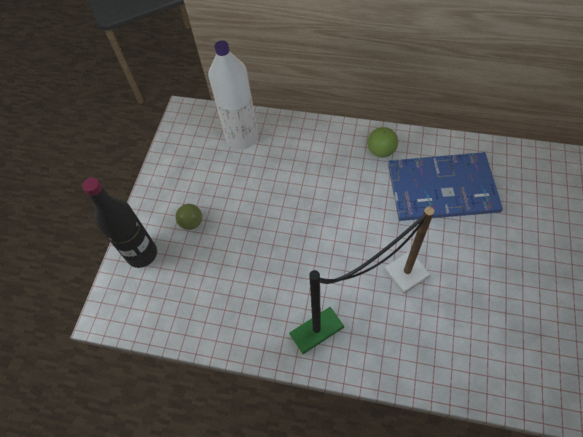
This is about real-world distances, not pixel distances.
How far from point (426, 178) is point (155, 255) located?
67.9 centimetres

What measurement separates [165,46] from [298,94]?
4.051ft

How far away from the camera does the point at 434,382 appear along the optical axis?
1023 mm

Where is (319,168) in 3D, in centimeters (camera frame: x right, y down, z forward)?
(7.1, -12.7, 129.0)

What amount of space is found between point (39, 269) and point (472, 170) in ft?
5.523

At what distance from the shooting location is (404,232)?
90.9cm

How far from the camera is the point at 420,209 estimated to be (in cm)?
120.0

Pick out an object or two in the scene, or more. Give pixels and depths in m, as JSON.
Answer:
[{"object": "bottle", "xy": [233, 97], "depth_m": 1.164}, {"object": "book", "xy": [444, 186], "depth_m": 1.227}]

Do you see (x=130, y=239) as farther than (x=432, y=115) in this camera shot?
No

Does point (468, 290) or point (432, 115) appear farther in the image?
point (432, 115)

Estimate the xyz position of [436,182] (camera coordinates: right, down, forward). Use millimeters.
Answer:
(354, -88, 1233)

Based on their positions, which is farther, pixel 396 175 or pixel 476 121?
pixel 476 121

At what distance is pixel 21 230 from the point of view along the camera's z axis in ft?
6.961

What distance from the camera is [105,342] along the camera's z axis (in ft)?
3.611

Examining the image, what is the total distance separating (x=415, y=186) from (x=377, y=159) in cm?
12.6

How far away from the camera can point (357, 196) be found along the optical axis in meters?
1.245

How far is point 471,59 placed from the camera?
1.423 meters

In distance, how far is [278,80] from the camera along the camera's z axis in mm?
1655
